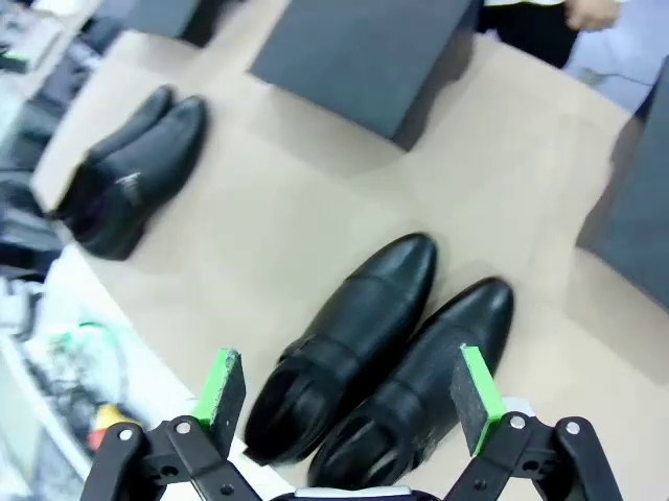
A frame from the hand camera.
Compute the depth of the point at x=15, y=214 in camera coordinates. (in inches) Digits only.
56.5
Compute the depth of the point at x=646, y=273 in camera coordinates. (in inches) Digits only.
10.0
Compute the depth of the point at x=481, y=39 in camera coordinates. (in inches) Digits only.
16.3
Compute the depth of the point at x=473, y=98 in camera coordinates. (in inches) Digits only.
15.7
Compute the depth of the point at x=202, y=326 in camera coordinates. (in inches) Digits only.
17.4
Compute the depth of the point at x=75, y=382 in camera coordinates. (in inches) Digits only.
24.6
